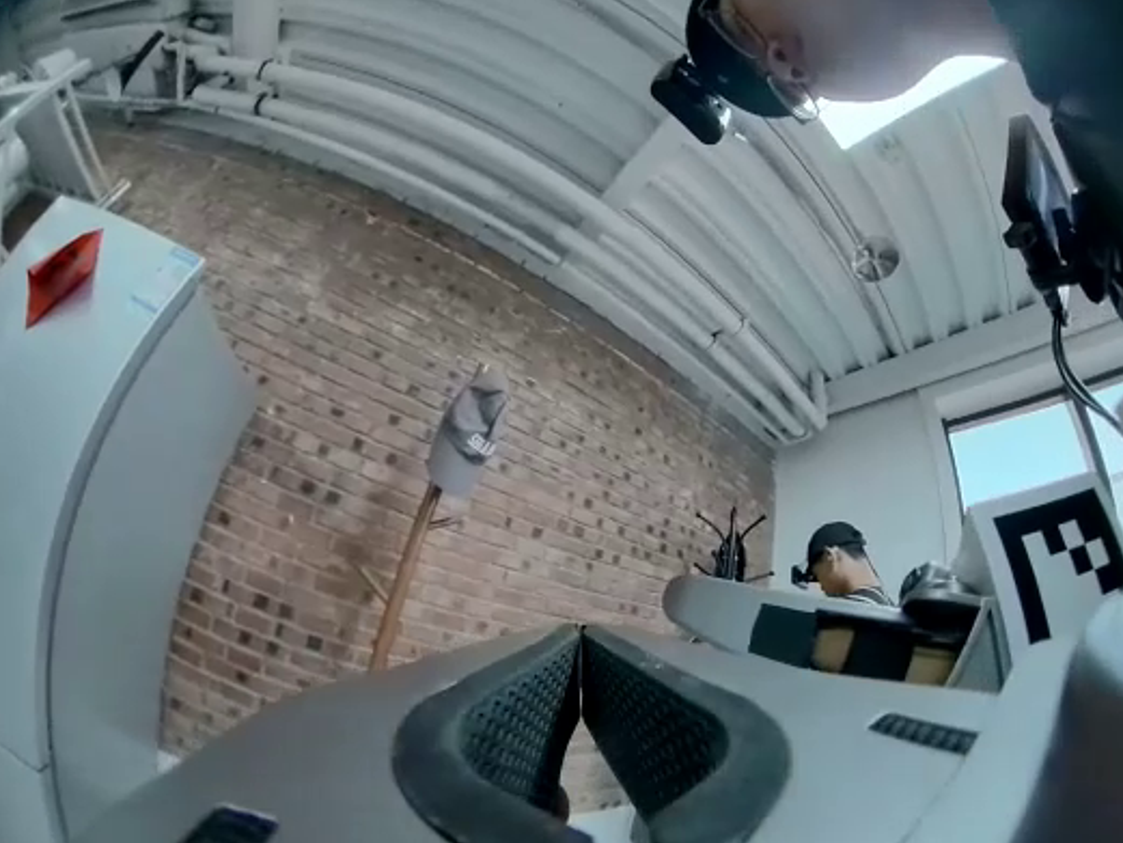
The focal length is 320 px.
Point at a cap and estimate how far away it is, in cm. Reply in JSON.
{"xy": [470, 427], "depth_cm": 60.0}
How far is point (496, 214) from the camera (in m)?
1.11
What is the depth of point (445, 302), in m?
1.11
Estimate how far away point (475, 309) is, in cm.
117.4
